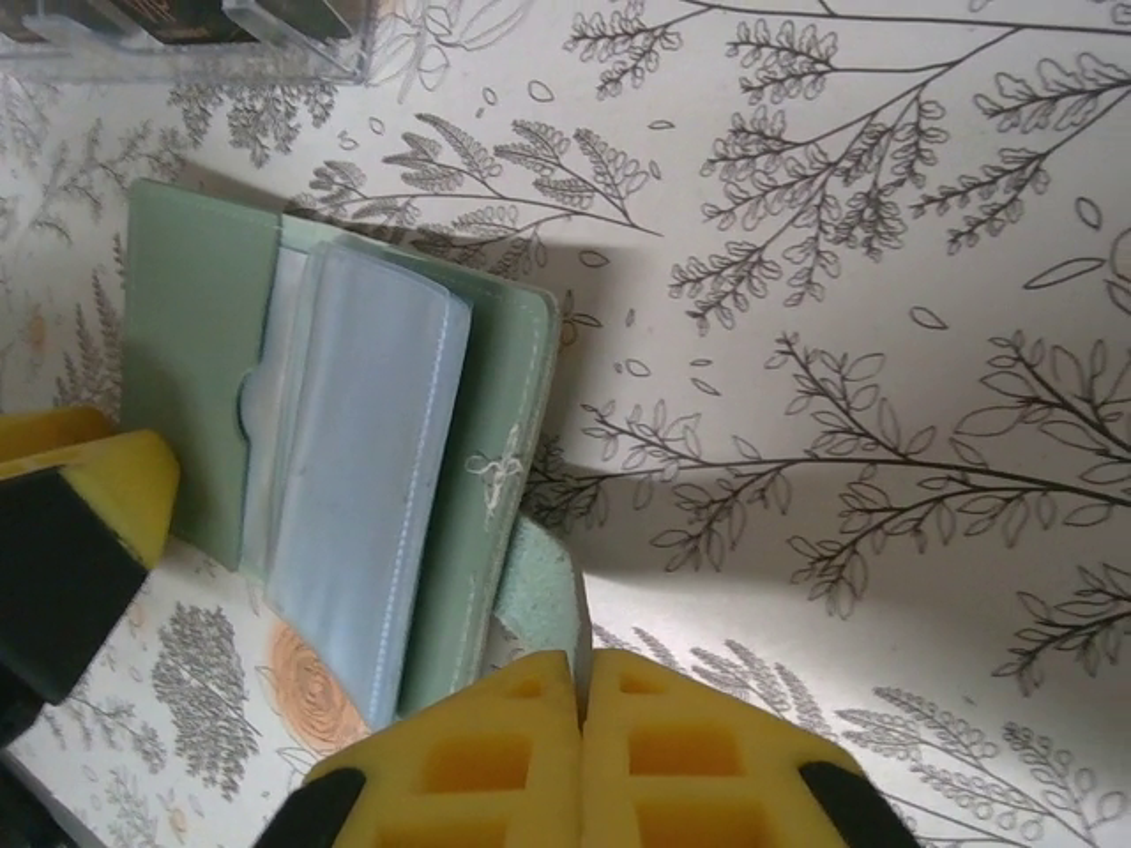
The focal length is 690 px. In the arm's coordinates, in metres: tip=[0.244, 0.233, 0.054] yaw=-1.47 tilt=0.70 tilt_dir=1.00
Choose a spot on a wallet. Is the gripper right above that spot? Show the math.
Wallet: at (343, 387)
Spot straight below the gripper: (699, 608)
Offset right in the image: about -0.078 m
Offset up in the image: about 0.042 m
Image right, in the arm's axes = (cos(yaw), sin(yaw)) = (cos(-1.47), sin(-1.47)) = (0.101, -0.995)
Image up, in the arm's axes = (-sin(yaw), cos(yaw)) = (0.995, 0.101)
Move = offset right * image right + offset up * image up = -0.078 * (0.101, -0.995) + 0.042 * (0.995, 0.101) = (0.034, 0.082) m
Goal = tip + move = (0.244, 0.233) + (0.034, 0.082) = (0.278, 0.315) m
Length of the move = sqrt(0.034^2 + 0.082^2) = 0.089 m
Lined up (within 0.02 m)? 0.089 >= 0.02, so no
